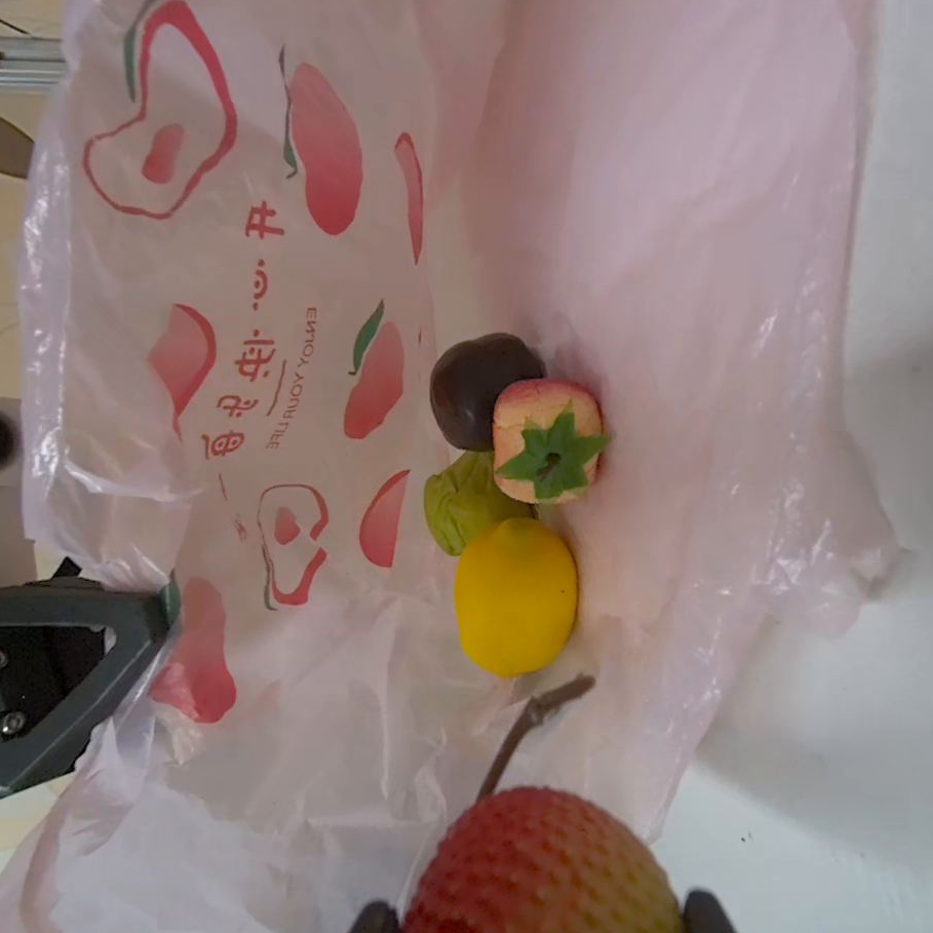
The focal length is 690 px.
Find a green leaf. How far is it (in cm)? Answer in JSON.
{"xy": [555, 458], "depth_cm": 27.6}
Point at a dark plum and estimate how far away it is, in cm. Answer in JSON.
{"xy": [488, 363], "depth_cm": 34.7}
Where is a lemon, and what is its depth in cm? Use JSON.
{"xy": [514, 569], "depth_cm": 33.6}
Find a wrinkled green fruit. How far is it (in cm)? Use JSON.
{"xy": [467, 505], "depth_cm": 39.0}
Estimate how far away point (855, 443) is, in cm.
15.7
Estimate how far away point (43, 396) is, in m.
0.184
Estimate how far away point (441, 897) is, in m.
0.088
